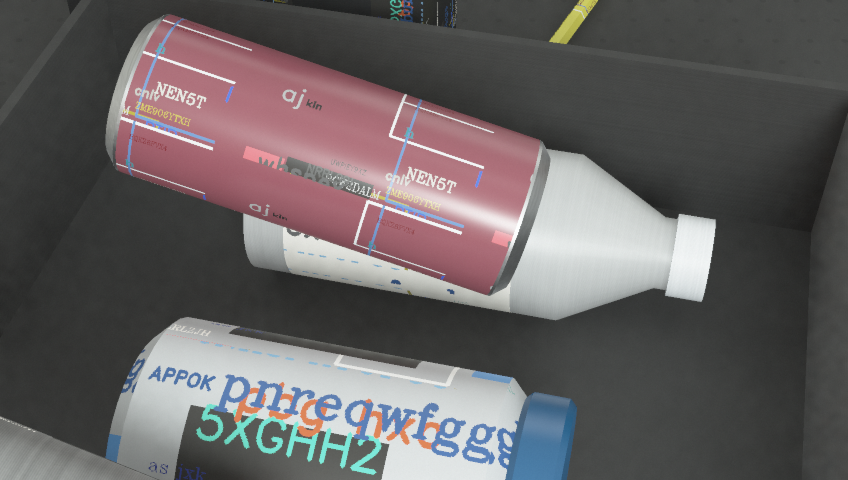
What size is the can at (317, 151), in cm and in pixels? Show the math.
Real span ~ 13.3 cm
Edge pixels: (117, 83), (532, 224)
Span in the image = sqrt((532 - 117)**2 + (224 - 83)**2) = 438 px
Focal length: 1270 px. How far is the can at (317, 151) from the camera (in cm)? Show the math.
Distance = focal length * real span / span in the image = 1270 * 13.3 / 438 = 38.6 cm
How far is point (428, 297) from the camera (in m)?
0.466
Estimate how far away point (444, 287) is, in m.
0.453
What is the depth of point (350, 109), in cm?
38.7
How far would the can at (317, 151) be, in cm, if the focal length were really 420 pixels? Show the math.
Distance = focal length * real span / span in the image = 420 * 13.3 / 438 = 12.8 cm
